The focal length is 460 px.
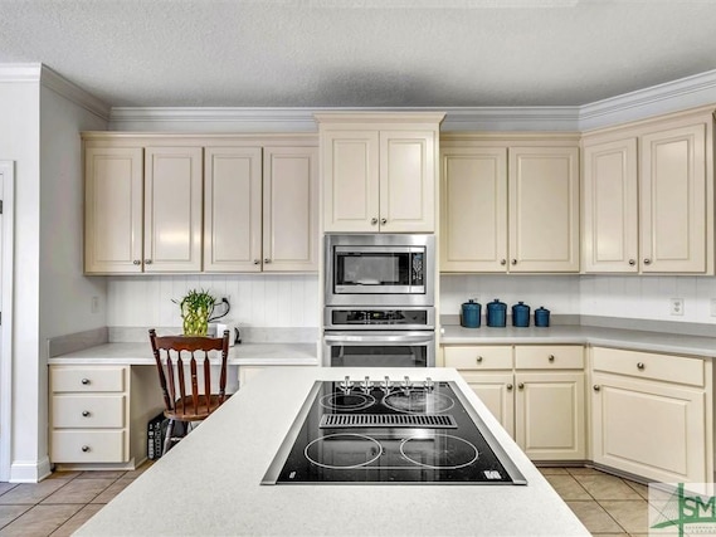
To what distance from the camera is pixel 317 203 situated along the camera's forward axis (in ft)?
10.7

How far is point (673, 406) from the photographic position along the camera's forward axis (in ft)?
8.37

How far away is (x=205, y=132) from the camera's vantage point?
11.0ft

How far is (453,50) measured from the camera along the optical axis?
261 centimetres

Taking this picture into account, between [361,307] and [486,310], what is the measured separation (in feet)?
3.62

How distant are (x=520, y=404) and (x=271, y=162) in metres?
2.36

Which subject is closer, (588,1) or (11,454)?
(588,1)

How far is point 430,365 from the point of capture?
9.47 feet

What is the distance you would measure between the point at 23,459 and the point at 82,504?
611 millimetres

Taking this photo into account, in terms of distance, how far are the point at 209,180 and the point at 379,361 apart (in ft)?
5.74

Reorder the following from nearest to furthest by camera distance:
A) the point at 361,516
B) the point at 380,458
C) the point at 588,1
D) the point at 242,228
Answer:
the point at 361,516, the point at 380,458, the point at 588,1, the point at 242,228

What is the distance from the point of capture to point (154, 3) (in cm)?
221

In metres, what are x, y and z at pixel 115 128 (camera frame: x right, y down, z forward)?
(-1.89, -1.09, 3.67)

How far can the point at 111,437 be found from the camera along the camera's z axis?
3011 mm

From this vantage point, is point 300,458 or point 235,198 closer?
point 300,458

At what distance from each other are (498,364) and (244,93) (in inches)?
101

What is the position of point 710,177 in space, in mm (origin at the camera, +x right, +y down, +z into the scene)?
(2094, -538, 2651)

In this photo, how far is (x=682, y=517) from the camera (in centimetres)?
239

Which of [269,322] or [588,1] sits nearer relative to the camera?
[588,1]

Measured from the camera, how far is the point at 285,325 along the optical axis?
3.56 meters

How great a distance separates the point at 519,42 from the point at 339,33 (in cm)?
99

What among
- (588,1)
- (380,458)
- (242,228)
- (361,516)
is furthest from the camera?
(242,228)

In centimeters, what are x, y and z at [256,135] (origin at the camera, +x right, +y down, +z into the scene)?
(-72, -94, 328)
